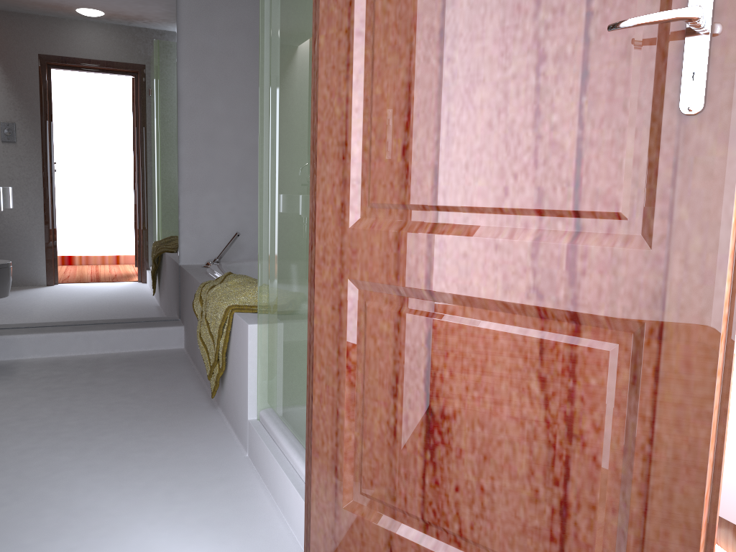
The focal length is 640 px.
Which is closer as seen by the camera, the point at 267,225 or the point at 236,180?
the point at 267,225

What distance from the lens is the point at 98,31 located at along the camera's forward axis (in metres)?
3.37

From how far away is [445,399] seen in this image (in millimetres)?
1005

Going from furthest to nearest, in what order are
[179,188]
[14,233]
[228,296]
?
1. [179,188]
2. [14,233]
3. [228,296]

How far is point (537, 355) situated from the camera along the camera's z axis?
0.89 m

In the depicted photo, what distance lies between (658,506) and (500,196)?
45 cm

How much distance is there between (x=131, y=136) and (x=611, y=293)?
3225 millimetres

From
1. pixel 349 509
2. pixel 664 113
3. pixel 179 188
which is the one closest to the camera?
pixel 664 113

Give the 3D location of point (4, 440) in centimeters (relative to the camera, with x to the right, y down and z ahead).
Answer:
(-127, 57, 223)

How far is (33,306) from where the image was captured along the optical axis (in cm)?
341

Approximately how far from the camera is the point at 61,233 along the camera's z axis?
11.2 ft

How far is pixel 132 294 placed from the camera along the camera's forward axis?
3.60 m

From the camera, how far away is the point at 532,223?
0.89 metres

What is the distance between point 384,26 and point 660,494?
79cm

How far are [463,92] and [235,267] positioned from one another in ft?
9.15

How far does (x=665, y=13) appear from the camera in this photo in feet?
2.29

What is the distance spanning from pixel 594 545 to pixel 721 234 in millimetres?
442

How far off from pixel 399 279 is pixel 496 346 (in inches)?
7.9

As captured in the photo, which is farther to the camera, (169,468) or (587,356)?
(169,468)

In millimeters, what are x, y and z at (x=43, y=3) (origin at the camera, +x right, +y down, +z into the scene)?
(-1656, -1388, 3252)

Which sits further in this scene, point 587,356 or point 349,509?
point 349,509

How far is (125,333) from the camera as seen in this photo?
136 inches

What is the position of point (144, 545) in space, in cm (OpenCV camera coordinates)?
(-56, 67, 159)
